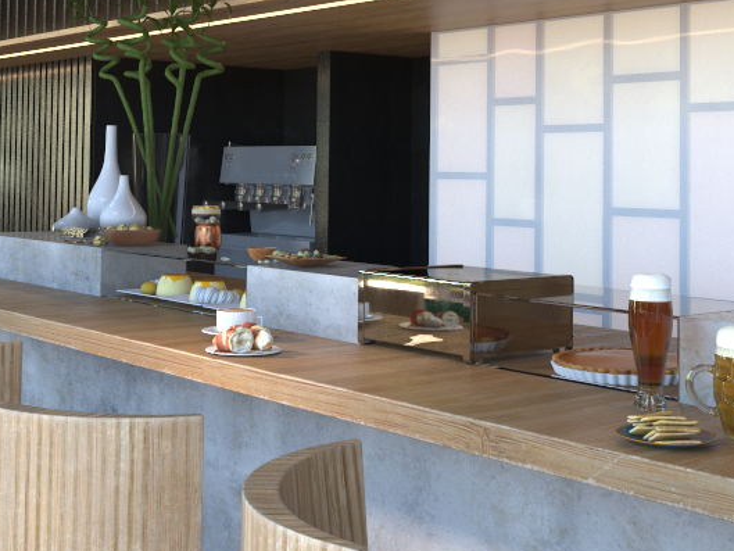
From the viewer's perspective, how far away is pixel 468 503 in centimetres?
264

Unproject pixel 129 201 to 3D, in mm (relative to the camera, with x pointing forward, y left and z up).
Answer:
(4031, 778, 242)

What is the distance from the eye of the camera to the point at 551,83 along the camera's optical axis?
4.54m

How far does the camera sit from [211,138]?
22.0ft

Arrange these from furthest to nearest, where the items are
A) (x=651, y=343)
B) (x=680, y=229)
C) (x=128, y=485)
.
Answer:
(x=680, y=229) → (x=651, y=343) → (x=128, y=485)

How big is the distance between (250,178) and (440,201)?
165cm

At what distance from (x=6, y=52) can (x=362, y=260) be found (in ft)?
6.81

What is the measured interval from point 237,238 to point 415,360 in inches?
154

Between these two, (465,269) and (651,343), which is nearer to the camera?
(651,343)

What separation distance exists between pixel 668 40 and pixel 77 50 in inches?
121

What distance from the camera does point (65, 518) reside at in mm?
1695

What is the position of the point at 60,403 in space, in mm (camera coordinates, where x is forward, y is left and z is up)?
(4101, 1002, -412)

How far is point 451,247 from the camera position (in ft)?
16.4

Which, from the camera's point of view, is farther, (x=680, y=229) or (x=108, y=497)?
(x=680, y=229)

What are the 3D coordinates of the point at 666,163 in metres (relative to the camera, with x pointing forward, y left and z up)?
(4.17, -1.01, 0.38)

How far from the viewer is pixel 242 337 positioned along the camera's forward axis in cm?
270

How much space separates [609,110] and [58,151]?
333cm

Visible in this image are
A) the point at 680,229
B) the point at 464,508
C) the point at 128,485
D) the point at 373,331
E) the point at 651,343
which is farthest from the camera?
the point at 680,229

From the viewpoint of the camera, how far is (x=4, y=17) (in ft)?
19.2

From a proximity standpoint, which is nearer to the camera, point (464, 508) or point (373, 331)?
point (464, 508)

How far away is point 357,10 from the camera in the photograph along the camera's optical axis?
434cm

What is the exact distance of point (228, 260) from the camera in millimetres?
3352

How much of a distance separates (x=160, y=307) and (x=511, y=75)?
181cm
